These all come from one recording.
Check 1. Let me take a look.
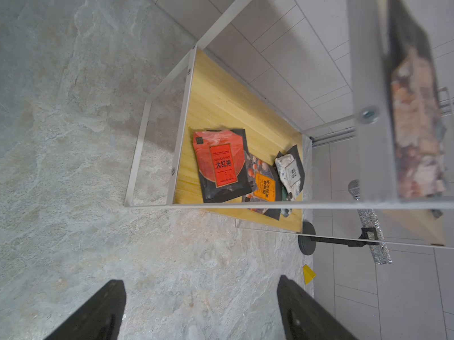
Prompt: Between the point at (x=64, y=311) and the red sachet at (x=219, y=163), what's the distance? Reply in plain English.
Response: Straight-line distance, the point at (x=64, y=311) to the red sachet at (x=219, y=163): 28.4 cm.

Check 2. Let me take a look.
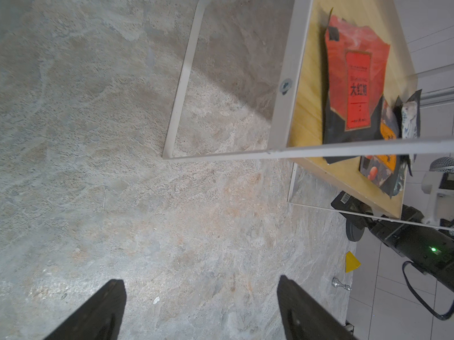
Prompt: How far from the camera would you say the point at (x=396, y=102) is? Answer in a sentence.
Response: In this image, the depth of the point at (x=396, y=102) is roughly 24.8 cm.

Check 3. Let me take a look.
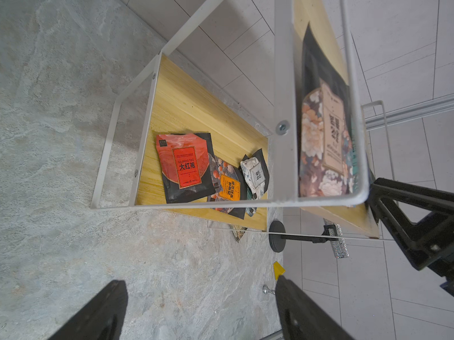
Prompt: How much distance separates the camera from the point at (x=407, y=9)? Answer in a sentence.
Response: Seen from the camera, the point at (x=407, y=9) lies at a depth of 45.5 cm.

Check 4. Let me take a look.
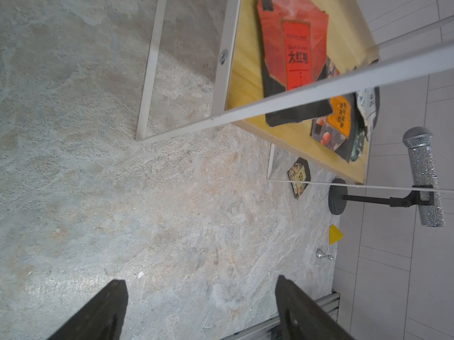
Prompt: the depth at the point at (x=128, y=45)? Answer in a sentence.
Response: The estimated depth of the point at (x=128, y=45) from the camera is 22.3 cm.

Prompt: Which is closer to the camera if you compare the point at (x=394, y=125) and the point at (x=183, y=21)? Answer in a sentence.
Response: Of the point at (x=394, y=125) and the point at (x=183, y=21), the one in front from the camera's view is the point at (x=183, y=21).

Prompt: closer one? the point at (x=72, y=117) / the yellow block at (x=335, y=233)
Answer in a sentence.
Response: Checking the point at (x=72, y=117) against the yellow block at (x=335, y=233), the one with less depth is the point at (x=72, y=117).

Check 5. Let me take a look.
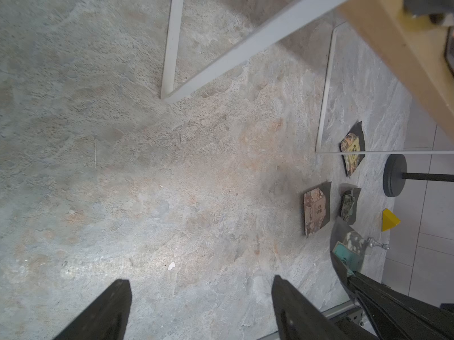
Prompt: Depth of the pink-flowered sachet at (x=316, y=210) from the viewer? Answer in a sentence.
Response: Looking through the camera, the pink-flowered sachet at (x=316, y=210) is about 36.2 cm away.

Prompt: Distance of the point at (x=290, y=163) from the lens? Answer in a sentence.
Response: The z-distance from the camera to the point at (x=290, y=163) is 31.4 cm.

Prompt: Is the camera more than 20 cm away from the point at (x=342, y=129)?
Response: yep

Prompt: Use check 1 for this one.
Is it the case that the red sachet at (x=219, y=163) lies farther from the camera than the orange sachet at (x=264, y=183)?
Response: nope

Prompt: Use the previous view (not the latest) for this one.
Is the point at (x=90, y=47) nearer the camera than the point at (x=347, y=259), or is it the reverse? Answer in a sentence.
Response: Of the point at (x=347, y=259) and the point at (x=90, y=47), the one nearer the lens is the point at (x=90, y=47).

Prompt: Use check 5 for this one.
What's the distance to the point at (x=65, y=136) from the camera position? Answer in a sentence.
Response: The point at (x=65, y=136) appears at a camera distance of 13.8 cm.

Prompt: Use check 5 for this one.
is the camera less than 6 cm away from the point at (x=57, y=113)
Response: nope

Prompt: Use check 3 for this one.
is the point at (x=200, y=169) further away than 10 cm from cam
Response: yep

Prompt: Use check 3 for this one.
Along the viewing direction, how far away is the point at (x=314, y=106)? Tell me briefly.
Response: The point at (x=314, y=106) is at a depth of 11.2 cm.

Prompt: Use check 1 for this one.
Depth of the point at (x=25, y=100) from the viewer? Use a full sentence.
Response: The camera's distance to the point at (x=25, y=100) comes out to 23.0 cm.

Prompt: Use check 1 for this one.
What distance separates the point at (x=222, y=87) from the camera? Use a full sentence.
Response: The camera's distance to the point at (x=222, y=87) comes out to 27.4 cm.

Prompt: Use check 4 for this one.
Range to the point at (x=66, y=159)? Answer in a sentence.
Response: From the lens, the point at (x=66, y=159) is about 18.1 cm away.

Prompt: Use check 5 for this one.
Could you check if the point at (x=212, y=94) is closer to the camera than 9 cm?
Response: nope

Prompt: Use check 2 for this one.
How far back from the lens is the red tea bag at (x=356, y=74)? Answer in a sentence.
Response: The photo places the red tea bag at (x=356, y=74) at a depth of 14.6 cm.

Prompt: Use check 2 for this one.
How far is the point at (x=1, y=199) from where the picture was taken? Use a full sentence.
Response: The camera's distance to the point at (x=1, y=199) comes out to 13.1 cm.

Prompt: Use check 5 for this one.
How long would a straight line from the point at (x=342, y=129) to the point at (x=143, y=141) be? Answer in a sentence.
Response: Between the point at (x=342, y=129) and the point at (x=143, y=141), the distance is 38.2 cm.

